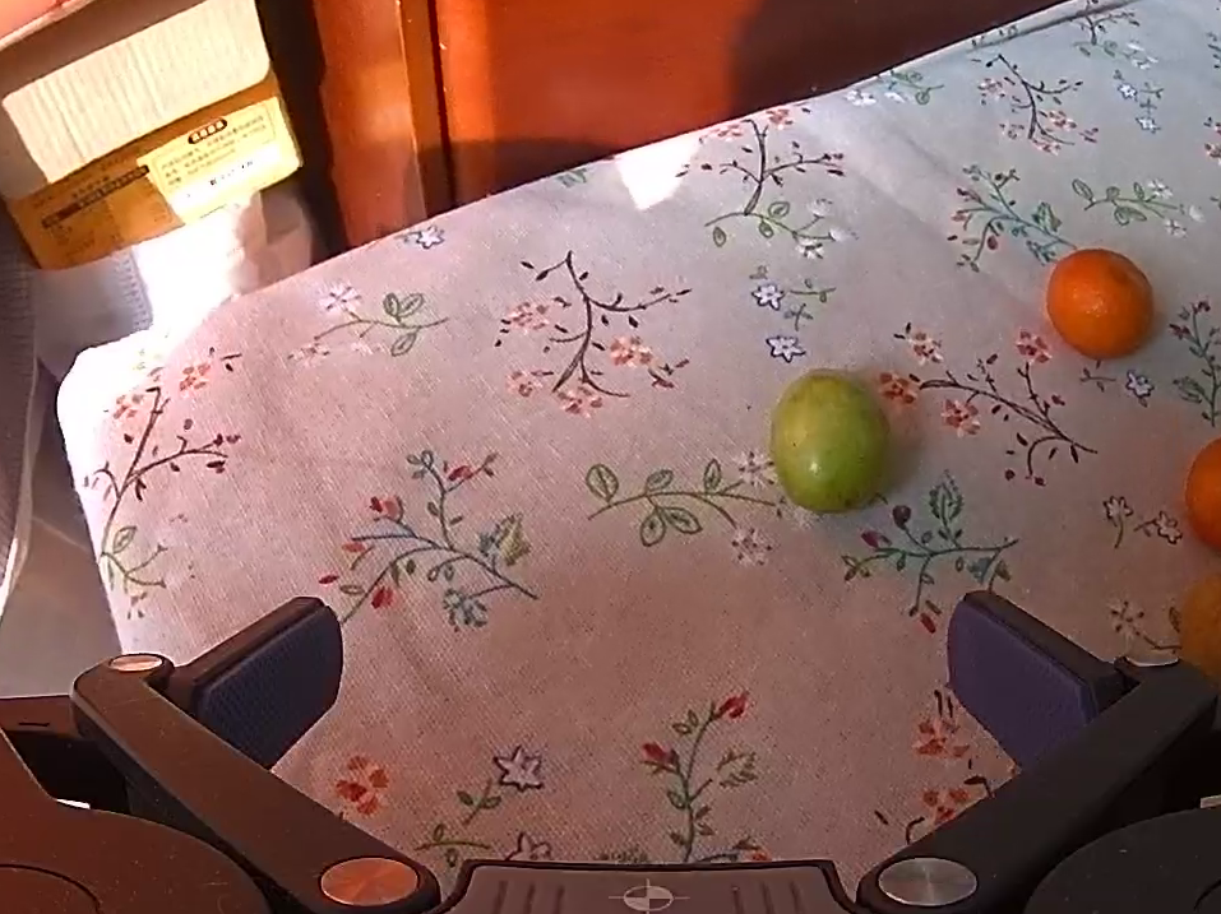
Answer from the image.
the floral cloth near [496, 435] observed depth (centimetres) ... 22
camera range to the green fruit near [829, 440] (centimetres) ... 20
